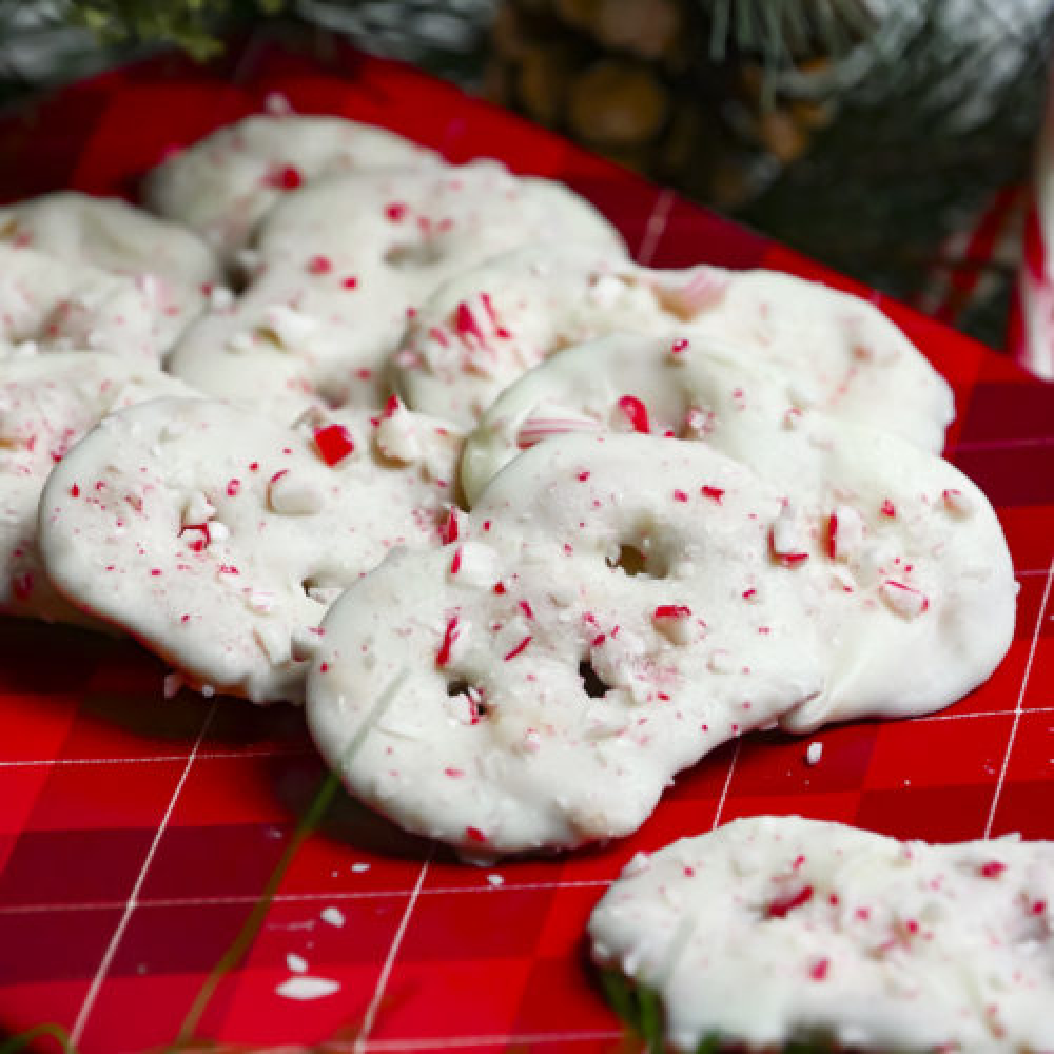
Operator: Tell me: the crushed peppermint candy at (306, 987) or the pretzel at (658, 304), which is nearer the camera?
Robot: Of the crushed peppermint candy at (306, 987) and the pretzel at (658, 304), nearest the camera position is the crushed peppermint candy.
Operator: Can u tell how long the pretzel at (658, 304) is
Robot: The real-world length of the pretzel at (658, 304) comes to approximately 2.9 in.
